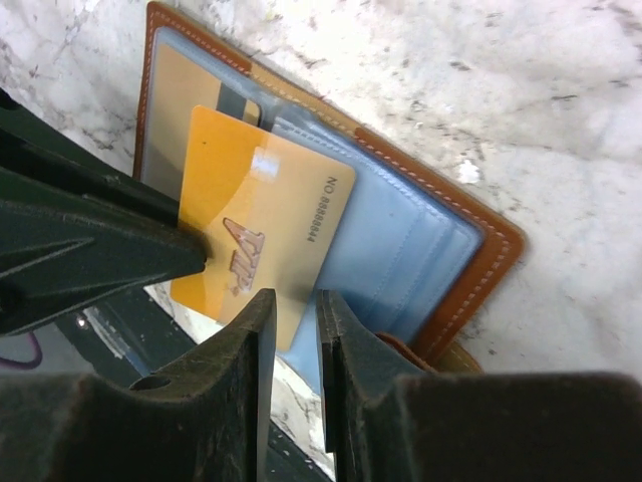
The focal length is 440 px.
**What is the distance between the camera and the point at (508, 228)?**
0.112 m.

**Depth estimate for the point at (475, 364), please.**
0.132 m.

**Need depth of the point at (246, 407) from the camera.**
0.082 m.

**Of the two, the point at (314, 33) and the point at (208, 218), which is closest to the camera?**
The point at (314, 33).

